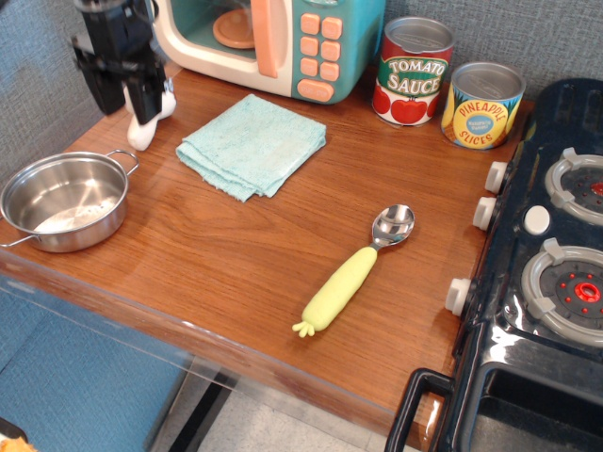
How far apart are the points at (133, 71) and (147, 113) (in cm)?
3.8
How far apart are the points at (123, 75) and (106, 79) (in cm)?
3.1
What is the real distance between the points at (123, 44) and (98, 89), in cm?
5.9
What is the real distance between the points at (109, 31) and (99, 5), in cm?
2.1
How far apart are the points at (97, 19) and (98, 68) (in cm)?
5.8
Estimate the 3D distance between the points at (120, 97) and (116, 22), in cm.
9.2
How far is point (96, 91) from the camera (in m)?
0.51
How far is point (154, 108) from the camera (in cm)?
50.4
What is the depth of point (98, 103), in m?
0.52
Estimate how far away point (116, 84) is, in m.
0.52
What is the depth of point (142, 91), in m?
0.48
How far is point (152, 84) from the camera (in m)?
0.48
